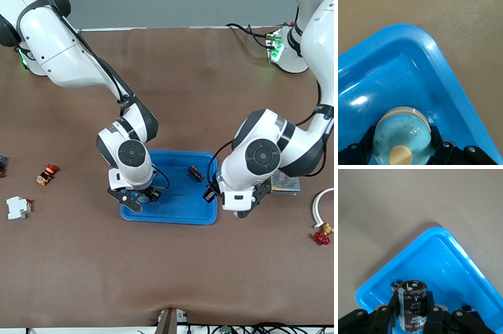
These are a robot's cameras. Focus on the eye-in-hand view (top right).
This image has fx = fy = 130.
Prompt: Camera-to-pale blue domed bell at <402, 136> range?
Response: 11 cm.

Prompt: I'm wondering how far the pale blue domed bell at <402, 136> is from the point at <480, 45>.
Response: 13 cm.

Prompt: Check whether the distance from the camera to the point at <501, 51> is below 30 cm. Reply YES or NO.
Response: YES.

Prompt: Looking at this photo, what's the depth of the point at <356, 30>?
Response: 14 cm.

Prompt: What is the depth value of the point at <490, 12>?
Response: 15 cm.

